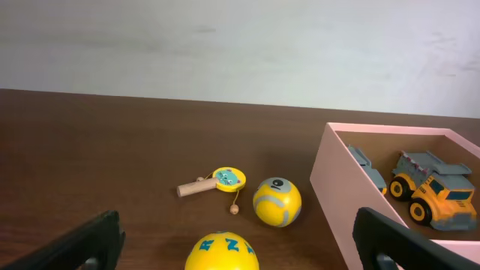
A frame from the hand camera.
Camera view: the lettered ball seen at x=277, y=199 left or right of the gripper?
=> right
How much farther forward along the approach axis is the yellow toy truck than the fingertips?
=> 179 mm.
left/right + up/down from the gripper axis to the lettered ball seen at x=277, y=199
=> Shift 42 mm to the right and 112 mm down.
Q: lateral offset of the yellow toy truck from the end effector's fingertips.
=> Around 243 mm to the right.
